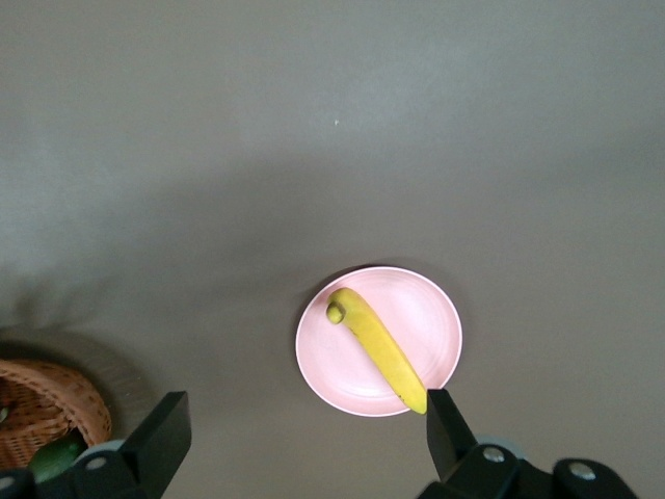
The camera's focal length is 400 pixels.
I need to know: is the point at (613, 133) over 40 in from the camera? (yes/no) no
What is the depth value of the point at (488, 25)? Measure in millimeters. 399 mm
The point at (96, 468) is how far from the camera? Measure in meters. 0.101 m
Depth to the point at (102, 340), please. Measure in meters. 0.484 m
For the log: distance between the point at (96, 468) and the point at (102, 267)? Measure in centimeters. 41.5 cm
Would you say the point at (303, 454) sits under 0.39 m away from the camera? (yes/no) no
